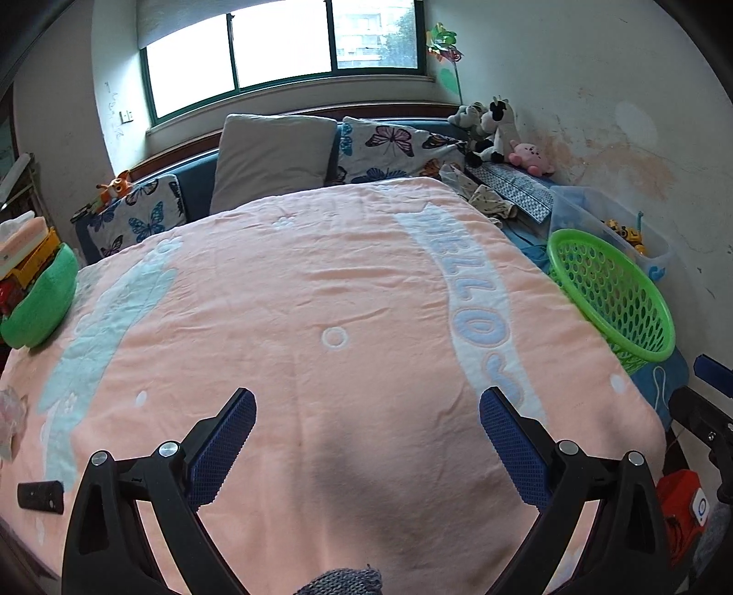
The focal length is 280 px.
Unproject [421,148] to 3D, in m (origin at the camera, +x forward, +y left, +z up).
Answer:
(1.063, -0.245, 0.707)

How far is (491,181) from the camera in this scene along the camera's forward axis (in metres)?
1.069

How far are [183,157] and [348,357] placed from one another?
1600mm

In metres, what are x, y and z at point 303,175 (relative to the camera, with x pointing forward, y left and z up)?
(1.023, 0.246, 0.547)

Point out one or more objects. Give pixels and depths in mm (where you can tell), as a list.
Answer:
- black remote (40, 497)
- green plush (41, 298)
- pink blanket (298, 321): 279 mm

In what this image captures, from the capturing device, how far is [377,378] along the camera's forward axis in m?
0.228

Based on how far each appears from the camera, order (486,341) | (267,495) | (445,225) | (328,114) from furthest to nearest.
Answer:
(328,114)
(445,225)
(486,341)
(267,495)

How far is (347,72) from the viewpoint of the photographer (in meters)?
1.422

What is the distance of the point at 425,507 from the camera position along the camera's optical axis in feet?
0.495

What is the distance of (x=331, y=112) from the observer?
1.235 m

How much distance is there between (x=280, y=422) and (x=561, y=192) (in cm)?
100.9

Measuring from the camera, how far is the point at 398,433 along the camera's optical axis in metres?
0.192

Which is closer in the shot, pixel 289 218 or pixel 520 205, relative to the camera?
pixel 289 218

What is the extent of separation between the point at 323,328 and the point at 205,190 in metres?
1.153

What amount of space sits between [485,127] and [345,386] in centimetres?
135.0

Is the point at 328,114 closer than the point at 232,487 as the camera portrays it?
No

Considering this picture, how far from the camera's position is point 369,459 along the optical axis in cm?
17.9

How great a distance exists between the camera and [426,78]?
4.738ft
